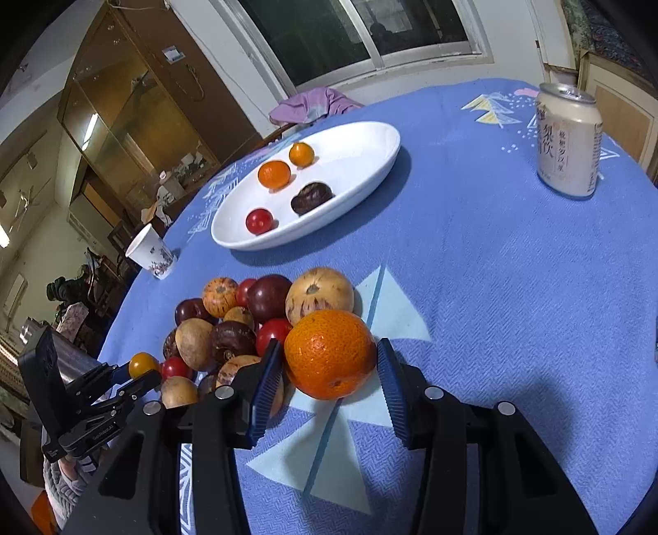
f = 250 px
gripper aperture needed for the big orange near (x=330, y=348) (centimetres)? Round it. Close to 4 cm.
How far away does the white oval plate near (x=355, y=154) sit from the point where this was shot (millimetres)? It's 308 mm away.
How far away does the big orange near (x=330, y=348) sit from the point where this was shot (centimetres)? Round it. That's 10 cm.
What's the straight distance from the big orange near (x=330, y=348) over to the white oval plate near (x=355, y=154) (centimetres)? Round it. Straight line: 28 cm.
